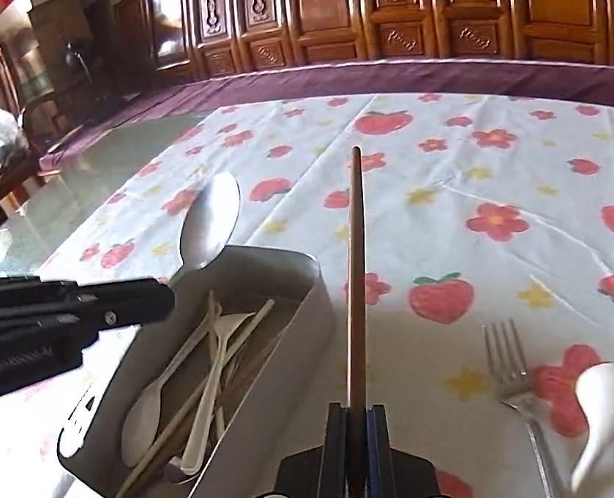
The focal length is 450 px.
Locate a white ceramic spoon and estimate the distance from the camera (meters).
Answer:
(607, 401), 0.200 meters

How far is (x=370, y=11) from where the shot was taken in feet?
4.03

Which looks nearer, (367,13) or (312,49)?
(367,13)

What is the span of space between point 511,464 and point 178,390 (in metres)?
0.24

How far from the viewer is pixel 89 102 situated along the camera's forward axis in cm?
171.5

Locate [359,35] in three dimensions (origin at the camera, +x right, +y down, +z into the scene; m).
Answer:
(0.146, -0.668, 1.284)

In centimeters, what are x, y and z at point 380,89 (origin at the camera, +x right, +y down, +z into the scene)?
(16.9, -38.9, 103.4)

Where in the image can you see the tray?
[311, 289]

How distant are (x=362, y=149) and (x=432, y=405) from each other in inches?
14.34

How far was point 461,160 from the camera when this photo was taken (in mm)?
473

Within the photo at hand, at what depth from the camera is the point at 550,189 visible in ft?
1.30

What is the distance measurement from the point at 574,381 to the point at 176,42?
1.83m

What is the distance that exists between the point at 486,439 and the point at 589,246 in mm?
201

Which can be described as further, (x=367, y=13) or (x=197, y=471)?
(x=367, y=13)

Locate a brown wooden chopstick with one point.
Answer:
(356,268)

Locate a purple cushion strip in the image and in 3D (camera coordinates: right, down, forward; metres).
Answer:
(432, 77), at (0.295, -0.429, 1.026)

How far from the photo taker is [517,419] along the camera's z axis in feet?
0.76

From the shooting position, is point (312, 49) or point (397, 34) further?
point (312, 49)

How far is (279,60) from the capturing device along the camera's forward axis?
57.53 inches

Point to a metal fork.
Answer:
(512, 364)

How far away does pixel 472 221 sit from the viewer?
38.5 cm

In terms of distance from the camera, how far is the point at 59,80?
1.65 m
